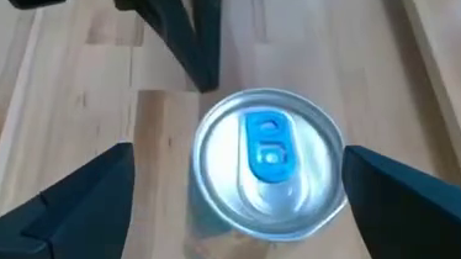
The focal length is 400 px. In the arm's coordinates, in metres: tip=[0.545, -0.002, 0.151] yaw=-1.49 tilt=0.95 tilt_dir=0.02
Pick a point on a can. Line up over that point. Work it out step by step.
Can: at (265, 189)
Where the gripper would land: (233, 203)
Offset right in the picture ≈ 0.011 m
Offset up in the picture ≈ 0.005 m
Picture right, in the arm's axes = (cos(yaw), sin(yaw)) = (cos(-1.49), sin(-1.49)) = (0.081, -0.997)
Picture up, in the arm's axes = (-sin(yaw), cos(yaw)) = (0.997, 0.081)
Move = offset right × picture right + offset up × picture up = 0.011 × (0.081, -0.997) + 0.005 × (0.997, 0.081) = (0.006, -0.011) m
New position = tip + move = (0.545, -0.002) + (0.006, -0.011) = (0.551, -0.013) m
Length of the move = √(0.006² + (-0.011)²) = 0.013 m
Lined up already (within 0.02 m)? 0.013 < 0.02, so yes
